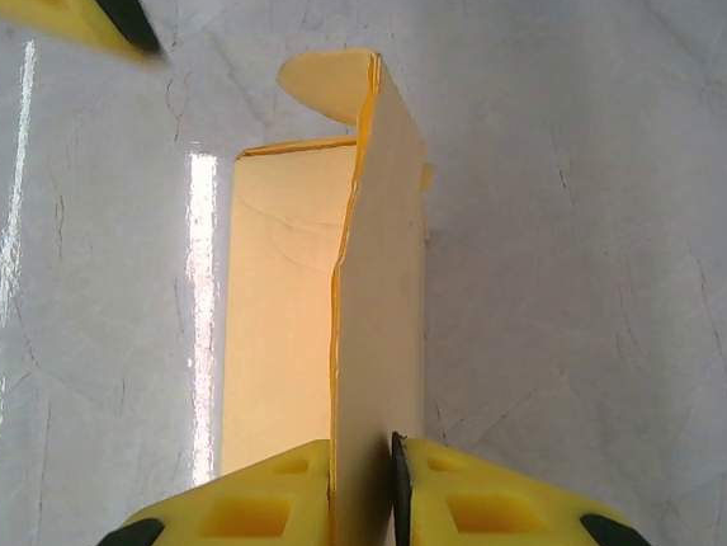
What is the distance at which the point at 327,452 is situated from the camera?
82mm

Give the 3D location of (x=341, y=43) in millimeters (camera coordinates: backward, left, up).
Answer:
(-237, 10, 109)

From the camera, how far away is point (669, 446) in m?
0.191

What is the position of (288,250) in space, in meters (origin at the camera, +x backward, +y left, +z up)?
(-0.115, 0.017, 0.005)

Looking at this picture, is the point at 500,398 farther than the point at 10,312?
No

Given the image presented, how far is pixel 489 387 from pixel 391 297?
125 millimetres

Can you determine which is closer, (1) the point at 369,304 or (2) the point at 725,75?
(1) the point at 369,304

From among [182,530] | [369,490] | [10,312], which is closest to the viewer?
[182,530]

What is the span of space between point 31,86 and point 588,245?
0.288 meters

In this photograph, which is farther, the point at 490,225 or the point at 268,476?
the point at 490,225

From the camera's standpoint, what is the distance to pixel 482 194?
21.6cm

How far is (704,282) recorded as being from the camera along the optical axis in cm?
19.7

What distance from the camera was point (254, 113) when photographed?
0.238 metres

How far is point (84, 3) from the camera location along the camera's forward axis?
73 millimetres

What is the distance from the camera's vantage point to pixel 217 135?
0.240 metres

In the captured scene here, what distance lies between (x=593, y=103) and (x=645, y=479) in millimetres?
155

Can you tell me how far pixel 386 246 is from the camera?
0.301 ft

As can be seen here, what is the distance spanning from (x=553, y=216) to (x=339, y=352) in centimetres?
16.5

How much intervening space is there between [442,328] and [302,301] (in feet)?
0.361

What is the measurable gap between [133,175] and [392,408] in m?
0.203

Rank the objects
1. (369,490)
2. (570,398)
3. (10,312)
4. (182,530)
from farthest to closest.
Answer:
(10,312)
(570,398)
(369,490)
(182,530)

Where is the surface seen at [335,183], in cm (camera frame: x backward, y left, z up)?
(-11.4, 0.6, 2.0)

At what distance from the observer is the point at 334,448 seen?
7.1 centimetres
